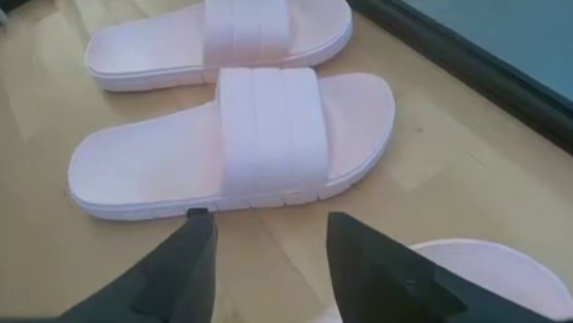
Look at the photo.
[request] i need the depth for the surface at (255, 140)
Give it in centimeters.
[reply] 27.7
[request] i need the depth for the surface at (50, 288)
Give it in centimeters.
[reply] 29.3
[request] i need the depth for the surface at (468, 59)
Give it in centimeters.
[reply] 34.5
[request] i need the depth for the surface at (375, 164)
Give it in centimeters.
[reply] 31.8
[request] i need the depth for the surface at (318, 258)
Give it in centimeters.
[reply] 28.4
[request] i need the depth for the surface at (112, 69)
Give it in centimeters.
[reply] 38.0
